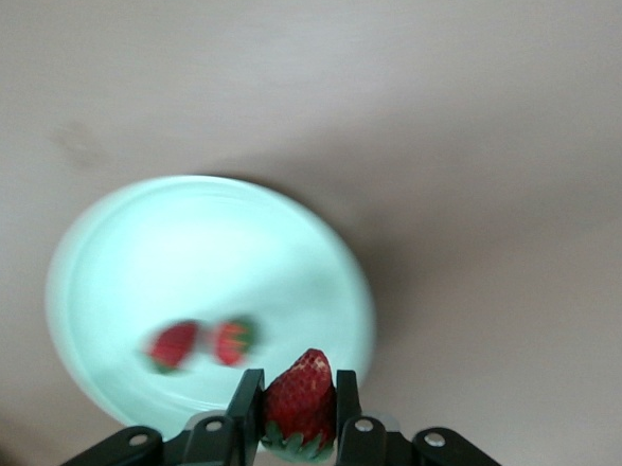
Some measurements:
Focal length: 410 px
whats closer to the camera the plate @ (120, 245) or the spot at pixel (240, 404)
Answer absent if you can't see it.
Comparing the plate @ (120, 245) and the spot at pixel (240, 404), the smaller distance from the camera belongs to the spot at pixel (240, 404).

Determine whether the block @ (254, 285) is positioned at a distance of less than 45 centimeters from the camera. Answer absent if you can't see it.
absent

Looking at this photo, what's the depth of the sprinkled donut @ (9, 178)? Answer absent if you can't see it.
absent

